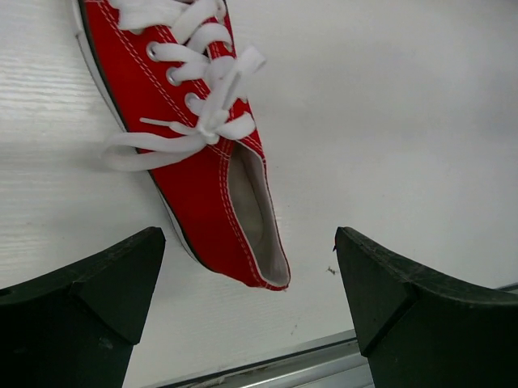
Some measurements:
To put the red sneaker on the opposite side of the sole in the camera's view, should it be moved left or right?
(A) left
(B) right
A
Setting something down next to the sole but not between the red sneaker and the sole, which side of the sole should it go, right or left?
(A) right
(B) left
B
